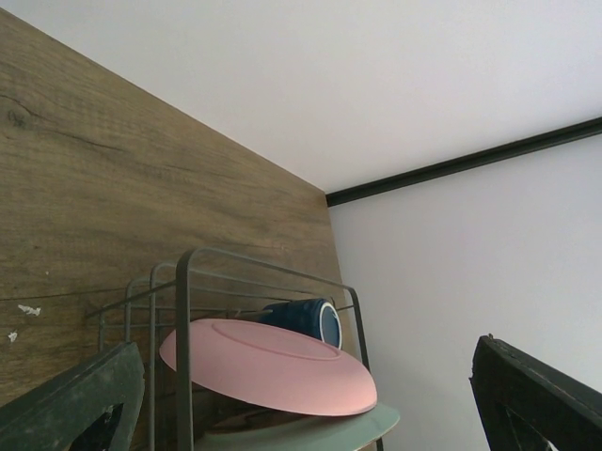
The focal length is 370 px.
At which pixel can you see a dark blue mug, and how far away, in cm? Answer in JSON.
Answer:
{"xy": [301, 318], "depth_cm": 47.3}

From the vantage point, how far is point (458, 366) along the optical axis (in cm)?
84.0

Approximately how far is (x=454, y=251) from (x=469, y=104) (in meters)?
0.377

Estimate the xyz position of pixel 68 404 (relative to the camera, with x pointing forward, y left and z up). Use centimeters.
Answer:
(6.6, 4.3, -3.2)

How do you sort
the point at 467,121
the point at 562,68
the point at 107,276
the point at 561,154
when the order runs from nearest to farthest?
1. the point at 107,276
2. the point at 562,68
3. the point at 467,121
4. the point at 561,154

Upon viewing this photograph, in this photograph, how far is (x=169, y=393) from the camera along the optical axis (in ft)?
1.134

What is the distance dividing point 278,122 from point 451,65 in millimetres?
251

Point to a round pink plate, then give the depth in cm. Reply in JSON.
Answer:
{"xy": [273, 362], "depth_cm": 28.4}

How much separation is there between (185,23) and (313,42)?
0.134 m

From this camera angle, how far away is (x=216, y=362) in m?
0.275

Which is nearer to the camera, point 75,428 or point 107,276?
point 75,428

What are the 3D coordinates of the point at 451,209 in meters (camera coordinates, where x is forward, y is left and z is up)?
(0.884, -0.354, 0.045)

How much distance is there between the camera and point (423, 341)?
34.38 inches

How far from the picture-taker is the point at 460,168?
875 millimetres

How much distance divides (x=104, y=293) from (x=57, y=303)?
4.1 cm

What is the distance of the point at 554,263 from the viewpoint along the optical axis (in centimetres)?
78.9

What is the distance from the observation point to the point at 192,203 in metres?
0.449

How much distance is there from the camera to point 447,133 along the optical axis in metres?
0.721

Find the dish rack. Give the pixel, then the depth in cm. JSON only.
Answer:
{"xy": [182, 319], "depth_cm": 22.5}

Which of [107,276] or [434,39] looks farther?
[434,39]
